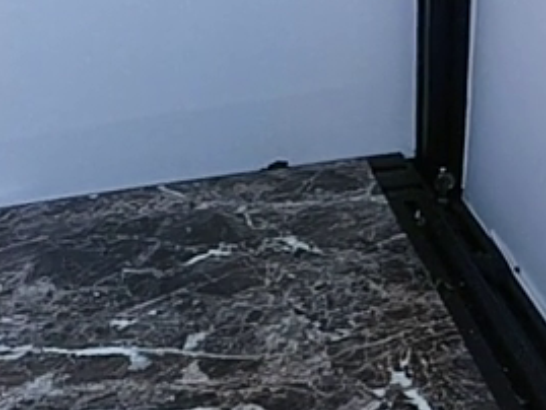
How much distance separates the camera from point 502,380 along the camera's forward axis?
1.000 ft

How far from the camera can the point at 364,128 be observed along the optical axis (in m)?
0.514

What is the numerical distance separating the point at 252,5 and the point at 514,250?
9.43 inches

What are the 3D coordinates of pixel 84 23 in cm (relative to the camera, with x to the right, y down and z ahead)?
(-12.7, -12.1, 44.6)

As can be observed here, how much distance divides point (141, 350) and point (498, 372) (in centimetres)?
17.1

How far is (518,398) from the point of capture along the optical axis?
30.0 centimetres

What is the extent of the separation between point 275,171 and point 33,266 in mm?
175

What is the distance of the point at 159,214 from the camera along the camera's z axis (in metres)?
0.440

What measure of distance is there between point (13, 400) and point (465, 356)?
21.1cm

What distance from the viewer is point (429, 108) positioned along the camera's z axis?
1.609 ft

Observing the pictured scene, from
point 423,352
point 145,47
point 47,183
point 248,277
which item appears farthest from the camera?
point 47,183

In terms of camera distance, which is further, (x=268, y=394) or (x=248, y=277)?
(x=248, y=277)

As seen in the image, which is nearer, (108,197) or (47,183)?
(108,197)

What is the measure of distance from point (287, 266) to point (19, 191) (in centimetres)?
23.3

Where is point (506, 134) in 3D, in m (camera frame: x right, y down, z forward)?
(0.151, -0.046, 0.431)

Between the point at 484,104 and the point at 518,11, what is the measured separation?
0.087 metres

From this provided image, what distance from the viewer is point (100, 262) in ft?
1.303

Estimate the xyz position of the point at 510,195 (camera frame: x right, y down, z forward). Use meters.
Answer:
(0.154, -0.006, 0.434)

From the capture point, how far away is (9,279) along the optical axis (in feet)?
1.274

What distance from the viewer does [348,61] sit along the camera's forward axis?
48.6 cm

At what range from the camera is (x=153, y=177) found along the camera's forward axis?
1.661ft

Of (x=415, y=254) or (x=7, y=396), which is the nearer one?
(x=7, y=396)

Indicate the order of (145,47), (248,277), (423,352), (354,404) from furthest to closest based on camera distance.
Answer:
1. (145,47)
2. (248,277)
3. (423,352)
4. (354,404)
